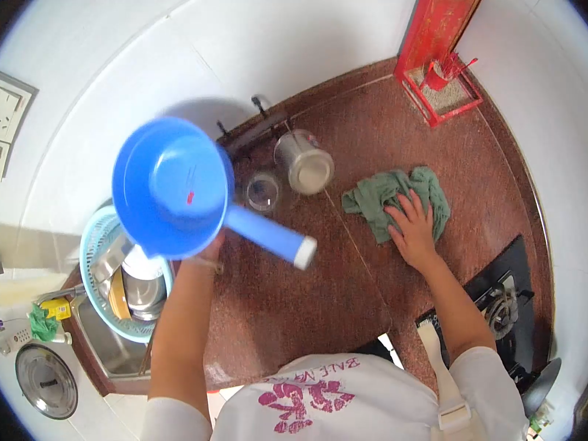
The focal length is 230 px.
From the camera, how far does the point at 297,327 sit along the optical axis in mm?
467

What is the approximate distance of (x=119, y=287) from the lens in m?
0.34

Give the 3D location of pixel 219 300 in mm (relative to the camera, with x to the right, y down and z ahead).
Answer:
(-176, 190, 492)

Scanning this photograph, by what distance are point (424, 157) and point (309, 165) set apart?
0.997ft

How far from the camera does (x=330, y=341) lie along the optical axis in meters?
0.46

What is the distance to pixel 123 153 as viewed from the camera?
0.741 feet

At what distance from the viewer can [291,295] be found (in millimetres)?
472

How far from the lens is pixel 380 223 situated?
1.430 feet

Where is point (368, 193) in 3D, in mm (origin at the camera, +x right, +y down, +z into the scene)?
(144, -52, 421)

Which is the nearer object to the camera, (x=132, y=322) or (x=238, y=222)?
(x=238, y=222)

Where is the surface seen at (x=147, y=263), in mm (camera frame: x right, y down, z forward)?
(-304, 90, 392)

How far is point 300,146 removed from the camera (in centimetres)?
35.5

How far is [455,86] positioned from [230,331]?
0.87 m

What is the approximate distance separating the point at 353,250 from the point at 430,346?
0.839 ft

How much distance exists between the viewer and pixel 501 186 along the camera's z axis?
40.2 centimetres

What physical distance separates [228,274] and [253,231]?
290mm

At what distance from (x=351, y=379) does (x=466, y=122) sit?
2.056ft

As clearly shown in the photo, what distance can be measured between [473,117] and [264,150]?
570 millimetres

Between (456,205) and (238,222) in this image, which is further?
(456,205)

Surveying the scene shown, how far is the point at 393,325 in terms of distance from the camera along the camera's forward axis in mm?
440
